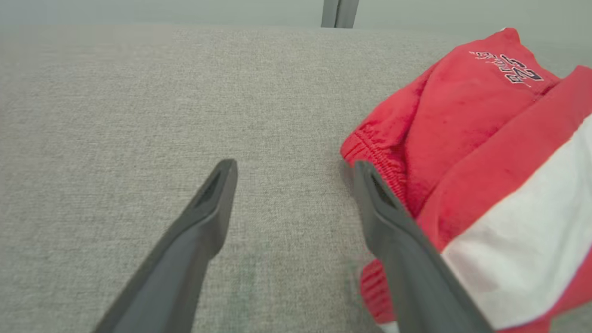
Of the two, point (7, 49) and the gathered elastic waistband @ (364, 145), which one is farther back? Point (7, 49).
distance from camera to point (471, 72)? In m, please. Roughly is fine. 0.23 m.
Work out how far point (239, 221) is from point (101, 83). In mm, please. 172 mm.
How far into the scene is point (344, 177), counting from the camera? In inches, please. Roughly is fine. 7 in.
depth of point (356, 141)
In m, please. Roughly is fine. 0.17 m.
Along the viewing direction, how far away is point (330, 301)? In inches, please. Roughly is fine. 5 in.
